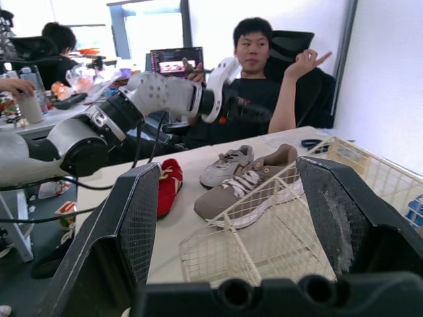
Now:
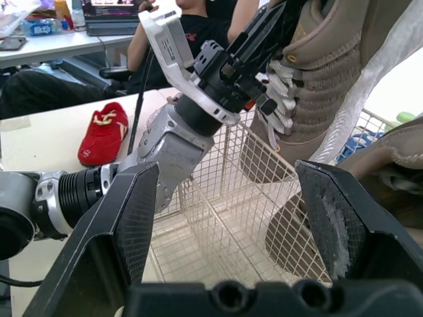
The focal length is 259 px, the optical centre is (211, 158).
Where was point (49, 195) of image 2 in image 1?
hidden
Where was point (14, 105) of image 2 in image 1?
hidden
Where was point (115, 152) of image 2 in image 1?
[169, 205]
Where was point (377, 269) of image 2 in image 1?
on the gripper
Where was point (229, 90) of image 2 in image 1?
moved
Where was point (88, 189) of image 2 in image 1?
hidden
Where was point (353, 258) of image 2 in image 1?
on the gripper
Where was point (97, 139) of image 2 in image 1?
hidden
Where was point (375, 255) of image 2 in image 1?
on the gripper
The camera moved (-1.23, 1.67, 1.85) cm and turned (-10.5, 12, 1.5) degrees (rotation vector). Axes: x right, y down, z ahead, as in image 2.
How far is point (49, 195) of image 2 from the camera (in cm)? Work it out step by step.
In image 1: hidden, so can't triangulate
Depth ~ 22.7 cm
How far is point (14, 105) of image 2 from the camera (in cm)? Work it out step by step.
In image 1: hidden, so can't triangulate
Depth ~ 84.2 cm
